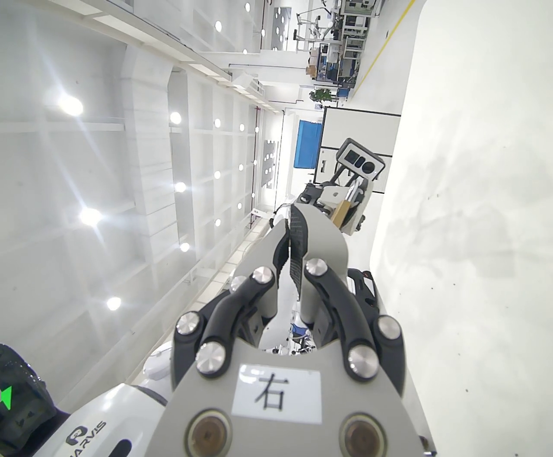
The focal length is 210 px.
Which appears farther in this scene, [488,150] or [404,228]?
[404,228]

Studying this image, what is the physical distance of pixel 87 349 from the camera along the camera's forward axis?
2740mm

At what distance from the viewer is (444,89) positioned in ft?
0.962

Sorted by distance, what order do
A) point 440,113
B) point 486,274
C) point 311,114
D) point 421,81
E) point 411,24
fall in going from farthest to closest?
1. point 311,114
2. point 411,24
3. point 421,81
4. point 440,113
5. point 486,274

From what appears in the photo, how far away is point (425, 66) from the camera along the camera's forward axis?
1.167 feet

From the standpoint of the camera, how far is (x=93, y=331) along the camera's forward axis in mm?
2832

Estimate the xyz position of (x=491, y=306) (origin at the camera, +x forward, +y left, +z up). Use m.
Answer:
(0.178, -0.193, -0.084)

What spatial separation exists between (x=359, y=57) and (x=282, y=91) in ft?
7.048

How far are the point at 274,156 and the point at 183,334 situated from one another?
6585 mm

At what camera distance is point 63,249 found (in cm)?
241.0

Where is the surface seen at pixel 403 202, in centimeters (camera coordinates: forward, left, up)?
(40.4, -24.1, 2.5)

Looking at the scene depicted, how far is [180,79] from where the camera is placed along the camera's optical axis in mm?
3775

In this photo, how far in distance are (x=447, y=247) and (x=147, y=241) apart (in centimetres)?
429.3

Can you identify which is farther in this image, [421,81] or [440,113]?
[421,81]

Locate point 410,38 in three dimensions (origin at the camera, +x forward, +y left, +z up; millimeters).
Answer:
(2236, -1472, 2014)

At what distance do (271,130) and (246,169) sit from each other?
1397 mm

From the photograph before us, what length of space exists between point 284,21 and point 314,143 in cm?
577.3

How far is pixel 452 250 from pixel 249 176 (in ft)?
21.304

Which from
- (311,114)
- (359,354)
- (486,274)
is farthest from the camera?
(311,114)

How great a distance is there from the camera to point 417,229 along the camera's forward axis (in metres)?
0.334

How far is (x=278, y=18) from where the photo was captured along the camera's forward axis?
5.399m

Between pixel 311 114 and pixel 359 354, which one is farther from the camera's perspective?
pixel 311 114

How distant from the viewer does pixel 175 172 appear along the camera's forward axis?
419.5cm
